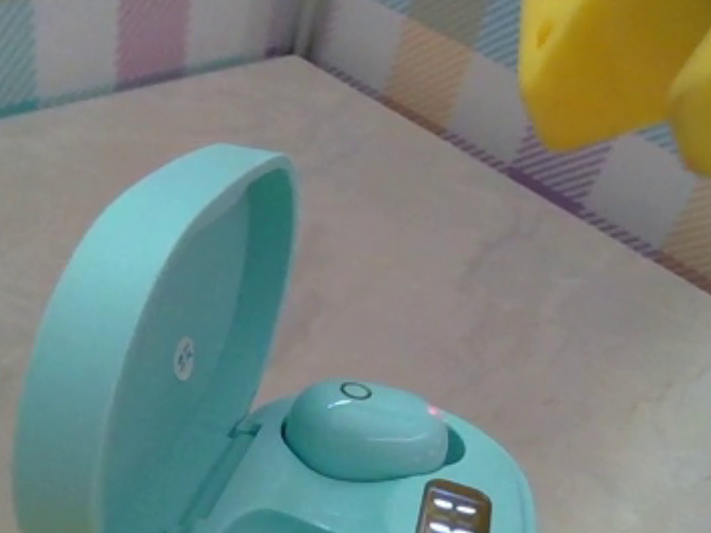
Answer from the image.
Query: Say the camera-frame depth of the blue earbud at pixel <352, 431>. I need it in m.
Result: 0.097 m.
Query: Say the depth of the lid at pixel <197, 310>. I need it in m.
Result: 0.092 m.
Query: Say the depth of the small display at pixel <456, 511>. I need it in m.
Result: 0.093 m.
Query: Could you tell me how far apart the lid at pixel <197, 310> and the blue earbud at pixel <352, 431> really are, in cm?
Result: 2.4 cm.
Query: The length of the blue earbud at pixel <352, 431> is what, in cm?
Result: 2.0 cm.
